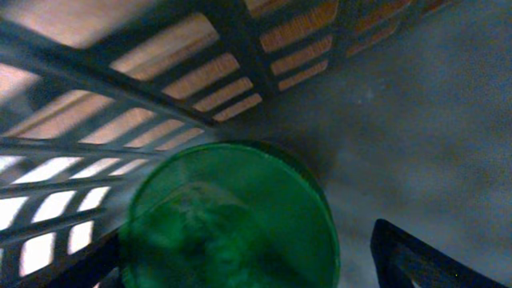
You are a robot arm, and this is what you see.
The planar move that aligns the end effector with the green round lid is 0.008 m to the left and 0.015 m up.
